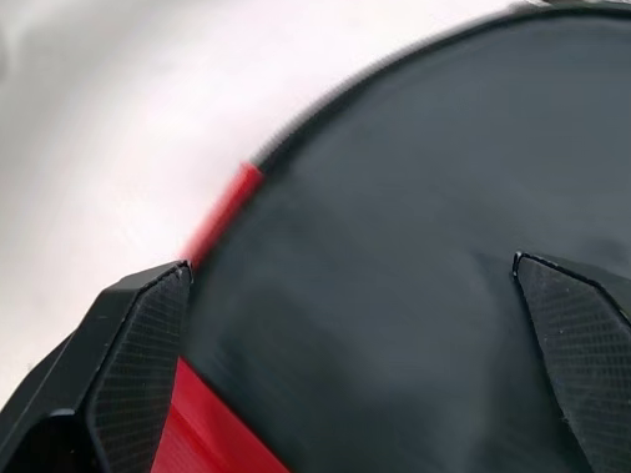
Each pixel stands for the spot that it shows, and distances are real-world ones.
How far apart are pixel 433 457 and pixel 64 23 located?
0.252 m

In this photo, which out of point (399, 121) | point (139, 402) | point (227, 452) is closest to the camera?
point (139, 402)

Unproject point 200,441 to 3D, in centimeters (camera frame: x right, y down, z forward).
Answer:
(-2.3, 4.2, 9.9)

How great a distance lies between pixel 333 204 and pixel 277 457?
59 millimetres

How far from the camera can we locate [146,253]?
150 millimetres

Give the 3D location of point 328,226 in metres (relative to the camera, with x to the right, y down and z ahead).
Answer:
(0.003, -0.002, 0.120)

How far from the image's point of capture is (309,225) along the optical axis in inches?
4.77

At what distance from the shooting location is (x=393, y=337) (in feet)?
0.346

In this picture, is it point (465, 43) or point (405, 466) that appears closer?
point (405, 466)

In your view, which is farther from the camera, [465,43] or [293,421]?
[465,43]

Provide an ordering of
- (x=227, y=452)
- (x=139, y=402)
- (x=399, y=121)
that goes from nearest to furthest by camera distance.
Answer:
(x=139, y=402) < (x=227, y=452) < (x=399, y=121)

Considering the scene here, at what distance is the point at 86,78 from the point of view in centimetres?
21.0

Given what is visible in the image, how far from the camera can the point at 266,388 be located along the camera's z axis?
10.3cm

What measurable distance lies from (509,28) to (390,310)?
0.090m

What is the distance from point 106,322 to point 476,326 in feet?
0.238

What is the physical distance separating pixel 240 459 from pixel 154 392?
0.090 ft

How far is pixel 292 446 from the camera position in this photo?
0.096 meters

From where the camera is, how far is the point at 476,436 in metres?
0.093

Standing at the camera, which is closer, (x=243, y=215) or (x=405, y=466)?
(x=405, y=466)

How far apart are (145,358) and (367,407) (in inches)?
1.81

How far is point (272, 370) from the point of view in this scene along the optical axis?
0.104 m

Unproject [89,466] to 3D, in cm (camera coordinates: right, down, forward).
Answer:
(-2.9, 3.0, 6.2)

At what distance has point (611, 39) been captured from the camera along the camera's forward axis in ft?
0.439
